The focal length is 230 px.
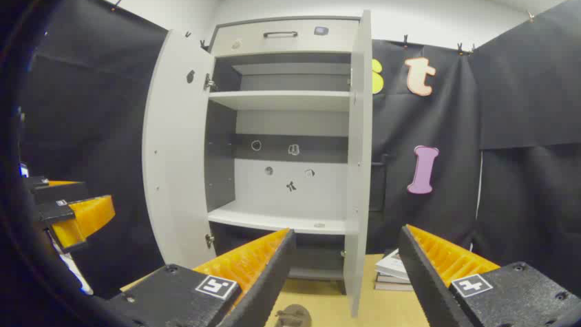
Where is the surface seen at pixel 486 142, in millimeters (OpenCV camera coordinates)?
(1043, -108, 827)

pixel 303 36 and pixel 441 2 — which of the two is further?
pixel 441 2

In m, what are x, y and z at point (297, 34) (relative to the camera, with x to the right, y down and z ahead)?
(-0.004, -0.450, 0.576)

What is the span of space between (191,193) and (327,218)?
0.47m

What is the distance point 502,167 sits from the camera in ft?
2.31

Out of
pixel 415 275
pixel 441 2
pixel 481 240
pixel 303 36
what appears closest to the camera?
pixel 415 275

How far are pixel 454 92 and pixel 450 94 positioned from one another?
45 millimetres

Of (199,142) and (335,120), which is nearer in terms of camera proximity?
(199,142)

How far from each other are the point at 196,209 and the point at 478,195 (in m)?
1.36

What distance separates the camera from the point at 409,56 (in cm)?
104.4

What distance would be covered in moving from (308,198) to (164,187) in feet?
1.93

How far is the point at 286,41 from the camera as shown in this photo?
1.914 ft

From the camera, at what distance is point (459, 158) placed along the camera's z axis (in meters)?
0.93

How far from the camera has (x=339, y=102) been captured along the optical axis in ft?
2.19

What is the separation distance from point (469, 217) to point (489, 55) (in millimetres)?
1151

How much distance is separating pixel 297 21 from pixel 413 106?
2.695 ft

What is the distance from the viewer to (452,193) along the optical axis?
94.7cm

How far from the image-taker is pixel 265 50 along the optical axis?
596mm

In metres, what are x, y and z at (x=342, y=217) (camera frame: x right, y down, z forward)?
(0.179, 0.226, 0.756)

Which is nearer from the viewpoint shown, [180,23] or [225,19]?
[180,23]

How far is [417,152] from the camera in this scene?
1.01 m

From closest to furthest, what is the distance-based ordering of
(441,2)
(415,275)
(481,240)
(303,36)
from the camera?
(415,275) → (303,36) → (481,240) → (441,2)

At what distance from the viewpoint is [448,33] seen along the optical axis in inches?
38.91
